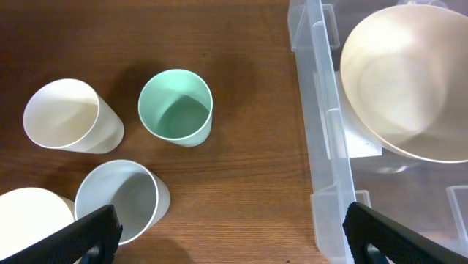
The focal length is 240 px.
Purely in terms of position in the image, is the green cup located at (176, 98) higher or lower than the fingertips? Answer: The green cup located at (176, 98) is higher in the image.
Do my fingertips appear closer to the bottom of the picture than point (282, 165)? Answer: Yes.
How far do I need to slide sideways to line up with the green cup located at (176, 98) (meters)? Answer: About 0.075m left.
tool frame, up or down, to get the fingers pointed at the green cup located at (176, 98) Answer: Move down.
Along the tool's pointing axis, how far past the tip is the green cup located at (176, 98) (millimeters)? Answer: Around 222mm to go.
